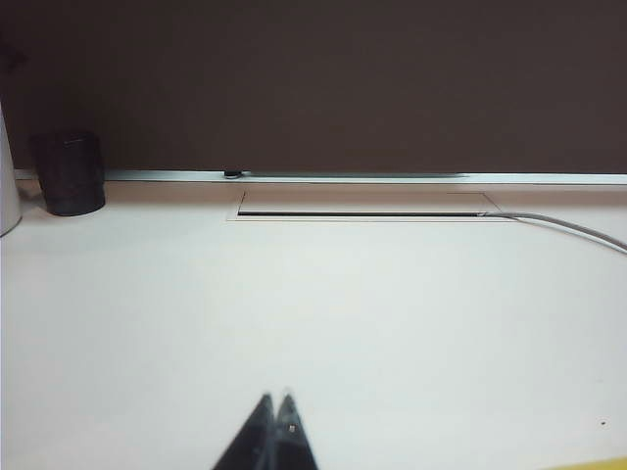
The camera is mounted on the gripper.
The spot at pixel (171, 266) or the spot at pixel (468, 355): which one is nearer the camera? Tell me briefly.
Answer:
Should be the spot at pixel (468, 355).
The spot at pixel (468, 355) and the spot at pixel (461, 154): distance? Answer in mm. Answer in a sentence.
Answer:
The distance is about 431 millimeters.
Please determine how far apart the spot at pixel (450, 269) and the spot at pixel (83, 424) are. Answer in mm. Tell me briefly.
Answer:
Straight line: 369 millimeters.
How far does the camera sit from the spot at pixel (461, 154)? Answer in mm. Tell me briefly.
Answer:
About 716 millimeters from the camera.
Which of the two, the spot at pixel (83, 424) or the spot at pixel (450, 269), is further from the camera? Answer in a sentence.
Answer:
The spot at pixel (450, 269) is further.
how far away is the spot at pixel (235, 306) from the spot at pixel (4, 249)
Answer in mm. Answer in a sentence.
Answer:
It comes to 305 millimeters.
